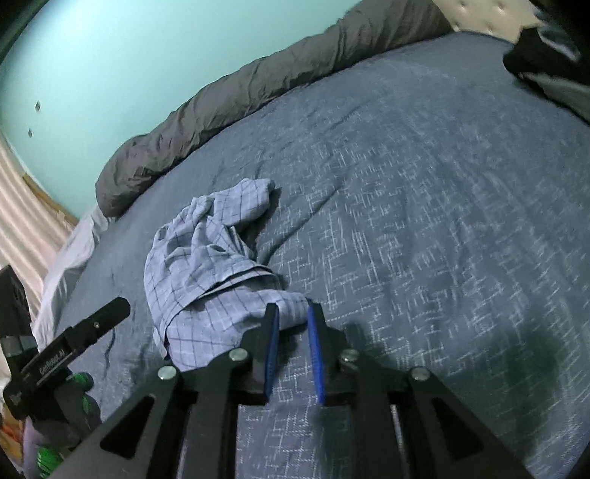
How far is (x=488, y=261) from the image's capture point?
111 millimetres

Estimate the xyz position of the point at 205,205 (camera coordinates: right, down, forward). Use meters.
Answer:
(-0.101, -0.040, 0.249)

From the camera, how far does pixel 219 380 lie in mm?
61

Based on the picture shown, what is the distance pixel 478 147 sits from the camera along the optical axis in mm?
168

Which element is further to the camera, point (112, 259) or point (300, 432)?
point (112, 259)

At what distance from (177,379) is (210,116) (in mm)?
865

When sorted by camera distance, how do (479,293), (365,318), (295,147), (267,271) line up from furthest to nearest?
(295,147) > (267,271) > (365,318) > (479,293)

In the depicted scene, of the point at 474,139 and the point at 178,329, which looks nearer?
the point at 178,329

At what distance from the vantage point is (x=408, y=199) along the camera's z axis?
0.178m

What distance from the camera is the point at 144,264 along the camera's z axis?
36.7 centimetres

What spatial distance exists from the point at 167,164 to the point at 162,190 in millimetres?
194

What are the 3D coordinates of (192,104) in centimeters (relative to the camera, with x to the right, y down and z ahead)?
(-42.1, -57.0, 78.2)

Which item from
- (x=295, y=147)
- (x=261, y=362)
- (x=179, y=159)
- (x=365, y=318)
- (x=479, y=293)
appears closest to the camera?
(x=261, y=362)

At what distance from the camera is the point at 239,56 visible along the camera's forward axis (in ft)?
2.677

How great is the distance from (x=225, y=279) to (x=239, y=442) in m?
0.129

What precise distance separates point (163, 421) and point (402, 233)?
0.586 ft

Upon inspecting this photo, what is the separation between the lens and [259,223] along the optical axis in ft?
0.842

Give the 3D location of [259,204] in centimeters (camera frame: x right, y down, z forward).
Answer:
(-3.8, -3.8, 24.9)

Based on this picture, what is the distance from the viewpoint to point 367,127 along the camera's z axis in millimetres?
288

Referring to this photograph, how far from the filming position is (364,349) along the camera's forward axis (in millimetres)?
127

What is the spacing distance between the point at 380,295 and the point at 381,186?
108 millimetres

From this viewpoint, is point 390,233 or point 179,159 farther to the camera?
point 179,159

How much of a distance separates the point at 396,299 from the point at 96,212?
156.2 centimetres
